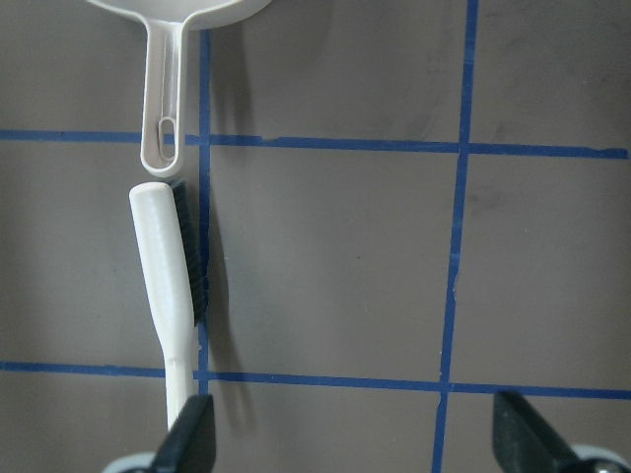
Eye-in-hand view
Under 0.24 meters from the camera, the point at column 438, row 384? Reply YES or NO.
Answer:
NO
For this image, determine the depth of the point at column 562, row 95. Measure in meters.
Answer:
0.416 meters
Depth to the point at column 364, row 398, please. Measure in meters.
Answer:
0.464 meters
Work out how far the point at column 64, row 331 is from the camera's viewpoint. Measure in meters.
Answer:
0.463 meters
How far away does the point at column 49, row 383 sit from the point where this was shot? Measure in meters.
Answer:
0.472 meters
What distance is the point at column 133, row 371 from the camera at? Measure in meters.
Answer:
0.467 meters
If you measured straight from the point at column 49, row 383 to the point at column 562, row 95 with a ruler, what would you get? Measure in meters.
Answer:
0.580 meters
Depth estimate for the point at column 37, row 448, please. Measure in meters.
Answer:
0.482 meters
